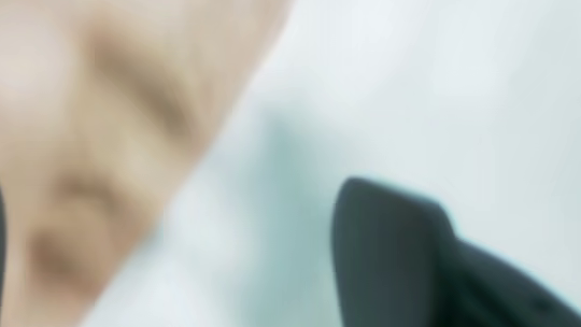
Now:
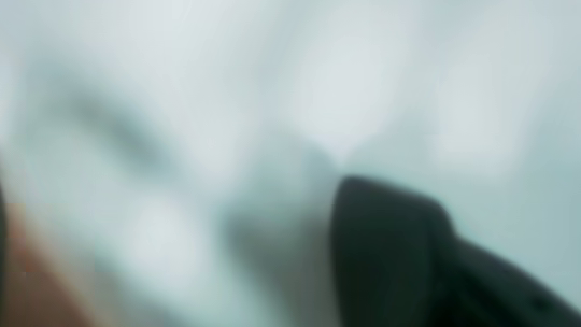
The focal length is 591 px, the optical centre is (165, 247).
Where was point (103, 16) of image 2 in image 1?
[25, 68]
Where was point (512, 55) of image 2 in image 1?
[306, 117]
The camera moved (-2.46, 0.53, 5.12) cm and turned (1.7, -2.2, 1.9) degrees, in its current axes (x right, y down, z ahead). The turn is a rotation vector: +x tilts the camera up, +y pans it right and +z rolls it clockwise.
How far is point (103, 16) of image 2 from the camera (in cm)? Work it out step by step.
Match in image 1: (25, 68)
Lens distortion: small
Corrected for the turn = (25, 68) rotated by (-1.7, 2.2, -1.9) degrees = (44, 93)
Disparity in y = 93 − 16 = 77 px
Pixels from centre = 93 − 247 = -154 px
Depth = (focal length × move down − pixels from centre × move ahead) / disparity = (591 × 0.53 − (-154) × 5.12) / 77 = (313.23 − (-788.48)) / 77 = 1101.71 / 77 = 14.3 cm
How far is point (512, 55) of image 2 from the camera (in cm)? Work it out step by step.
Match in image 1: (306, 117)
Lens distortion: small
Corrected for the turn = (306, 117) rotated by (-1.7, 2.2, -1.9) degrees = (325, 129)
Disparity in x = 325 − 512 = -187 px
Pixels from centre = 325 − 165 = 160 px
Depth = (focal length × move right − pixels from centre × move ahead) / disparity = (591 × (-2.46) − 160 × 5.12) / (-187) = (-1453.86 − 819.2) / (-187) = -2273.06 / (-187) = 12.2 cm
